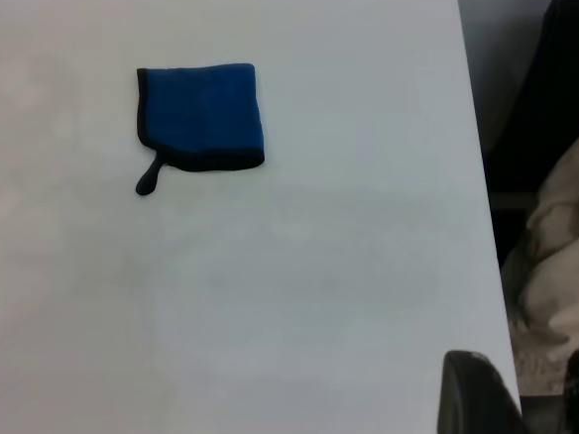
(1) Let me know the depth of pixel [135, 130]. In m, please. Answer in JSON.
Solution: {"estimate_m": 0.56}
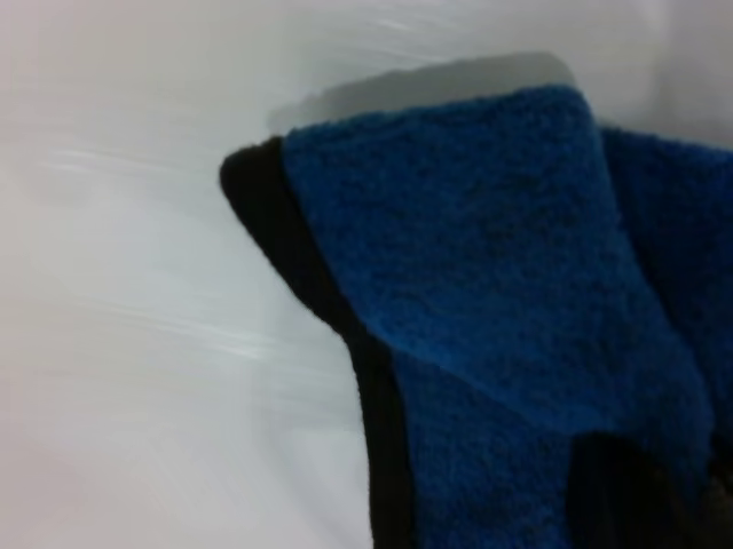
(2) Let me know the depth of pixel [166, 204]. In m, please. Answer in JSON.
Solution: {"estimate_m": 0.12}
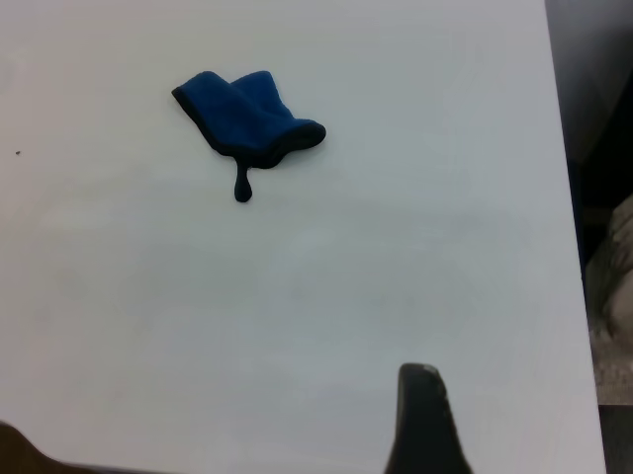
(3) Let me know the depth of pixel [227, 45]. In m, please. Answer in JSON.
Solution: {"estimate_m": 0.63}
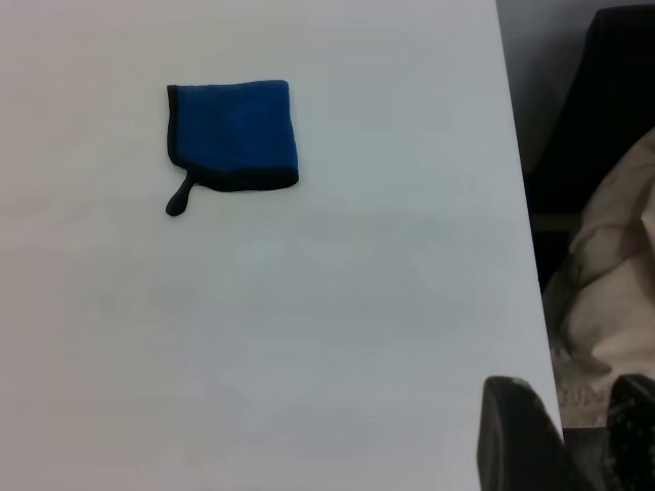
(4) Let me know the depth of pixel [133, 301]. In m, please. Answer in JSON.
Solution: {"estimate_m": 0.49}
